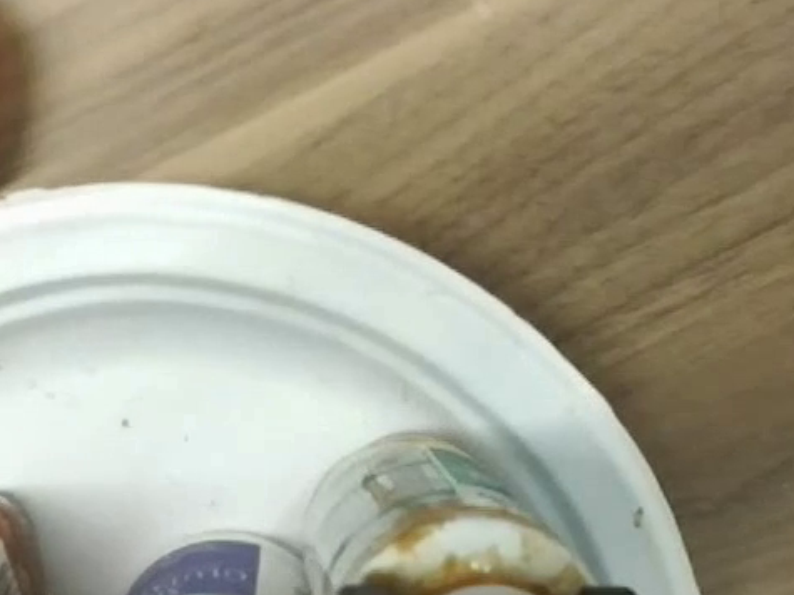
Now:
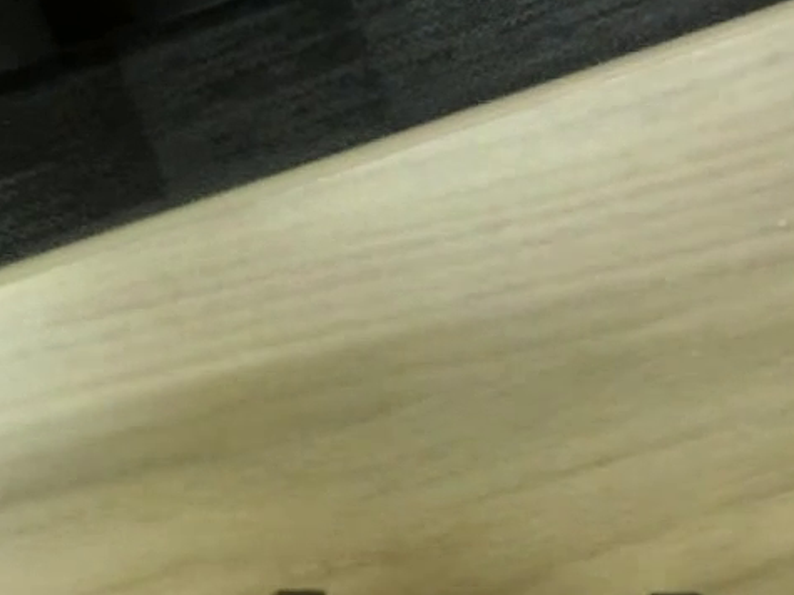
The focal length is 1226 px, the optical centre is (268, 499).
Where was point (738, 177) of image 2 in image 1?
out of view
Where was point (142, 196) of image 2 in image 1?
out of view
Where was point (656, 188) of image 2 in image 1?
out of view
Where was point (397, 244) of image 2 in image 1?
out of view
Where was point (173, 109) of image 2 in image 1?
out of view
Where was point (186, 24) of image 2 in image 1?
out of view
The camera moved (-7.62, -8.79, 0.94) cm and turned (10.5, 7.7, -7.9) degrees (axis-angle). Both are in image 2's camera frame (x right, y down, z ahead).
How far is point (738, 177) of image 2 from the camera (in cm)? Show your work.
Same point in image 1: out of view, so can't triangulate
Depth by eye ≈ 21.1 cm
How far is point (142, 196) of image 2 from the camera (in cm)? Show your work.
Same point in image 1: out of view, so can't triangulate
Depth by eye ≈ 123.3 cm
